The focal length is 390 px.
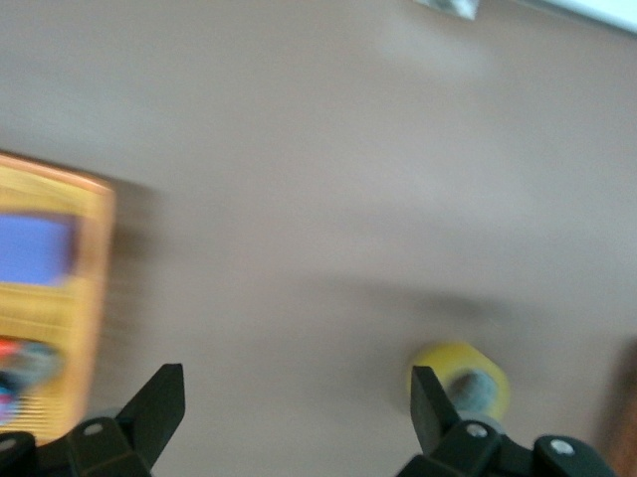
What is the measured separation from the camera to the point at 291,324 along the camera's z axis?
46.9cm

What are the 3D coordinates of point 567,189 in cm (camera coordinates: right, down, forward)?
(32.7, -7.1, 50.8)

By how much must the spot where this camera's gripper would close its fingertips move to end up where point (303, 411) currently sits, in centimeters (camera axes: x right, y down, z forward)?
(-1.3, 15.5, 32.8)

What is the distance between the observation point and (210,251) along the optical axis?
435 mm

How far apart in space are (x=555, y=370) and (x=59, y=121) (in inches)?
27.58

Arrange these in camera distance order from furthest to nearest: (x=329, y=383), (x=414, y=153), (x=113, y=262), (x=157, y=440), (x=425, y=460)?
(x=329, y=383)
(x=414, y=153)
(x=113, y=262)
(x=157, y=440)
(x=425, y=460)

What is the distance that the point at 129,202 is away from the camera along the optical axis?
40.9cm

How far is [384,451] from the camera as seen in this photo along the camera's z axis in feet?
1.73

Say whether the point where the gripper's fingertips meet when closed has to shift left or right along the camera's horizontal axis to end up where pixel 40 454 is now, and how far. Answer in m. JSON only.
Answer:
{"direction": "left", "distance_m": 0.064}

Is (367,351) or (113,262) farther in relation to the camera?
(367,351)

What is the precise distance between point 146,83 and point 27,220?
0.17 meters

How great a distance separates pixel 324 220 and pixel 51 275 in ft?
0.91

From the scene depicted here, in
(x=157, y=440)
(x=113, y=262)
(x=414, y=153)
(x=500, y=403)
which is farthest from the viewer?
(x=500, y=403)

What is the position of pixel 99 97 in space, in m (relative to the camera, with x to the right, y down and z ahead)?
(-0.226, -0.147, 0.388)

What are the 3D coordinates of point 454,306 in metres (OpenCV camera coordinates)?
(0.175, 0.084, 0.507)

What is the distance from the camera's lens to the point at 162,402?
0.428 feet

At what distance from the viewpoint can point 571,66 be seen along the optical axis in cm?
47.8

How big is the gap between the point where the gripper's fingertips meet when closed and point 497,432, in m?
0.08

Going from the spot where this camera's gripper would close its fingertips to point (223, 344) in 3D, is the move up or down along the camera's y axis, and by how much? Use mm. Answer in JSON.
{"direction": "down", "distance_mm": 58}

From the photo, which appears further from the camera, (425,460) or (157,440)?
(157,440)

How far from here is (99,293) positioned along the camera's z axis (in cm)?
41.6

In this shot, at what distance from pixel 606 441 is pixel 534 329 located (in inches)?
9.59

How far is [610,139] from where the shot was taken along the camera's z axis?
19.94 inches

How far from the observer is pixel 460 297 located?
0.51 meters

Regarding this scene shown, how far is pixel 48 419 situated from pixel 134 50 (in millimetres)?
384

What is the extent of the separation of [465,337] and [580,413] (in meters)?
0.25

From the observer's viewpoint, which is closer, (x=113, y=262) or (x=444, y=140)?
(x=113, y=262)
